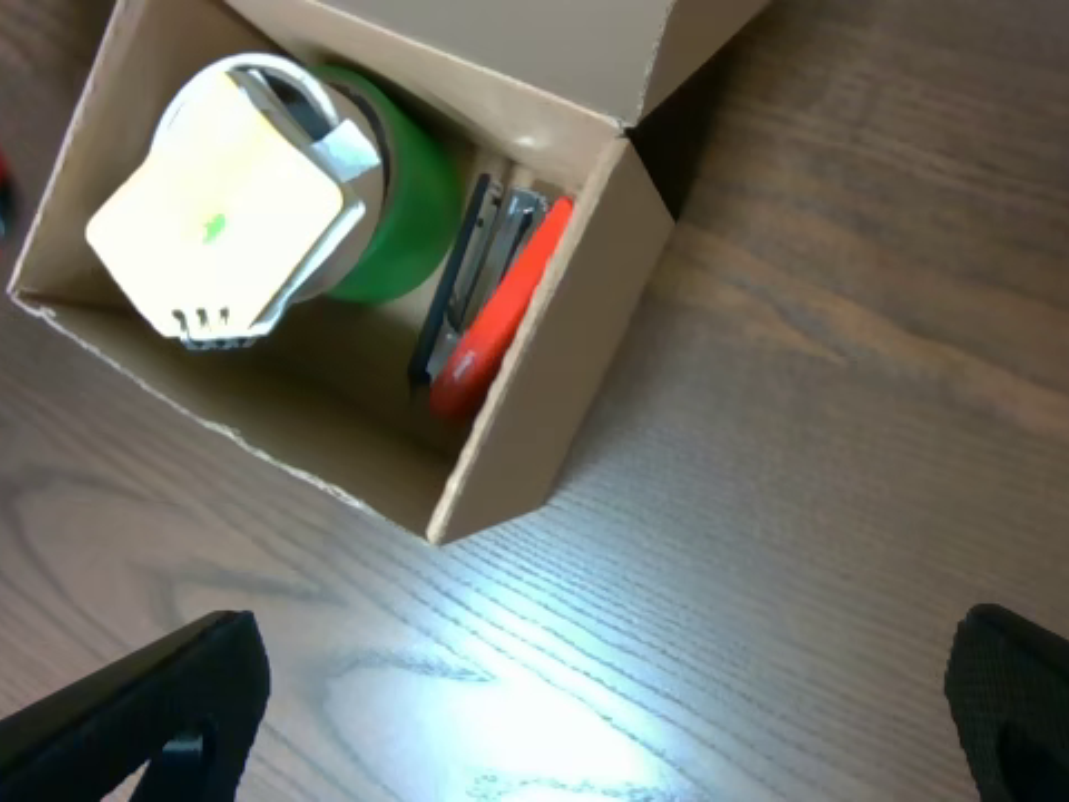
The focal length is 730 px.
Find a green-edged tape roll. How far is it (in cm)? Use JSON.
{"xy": [417, 226], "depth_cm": 28.7}
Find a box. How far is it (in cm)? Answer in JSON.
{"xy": [531, 76], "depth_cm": 20.8}
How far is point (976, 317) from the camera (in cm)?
27.1
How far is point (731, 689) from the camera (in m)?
0.289
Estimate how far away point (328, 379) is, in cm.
33.5
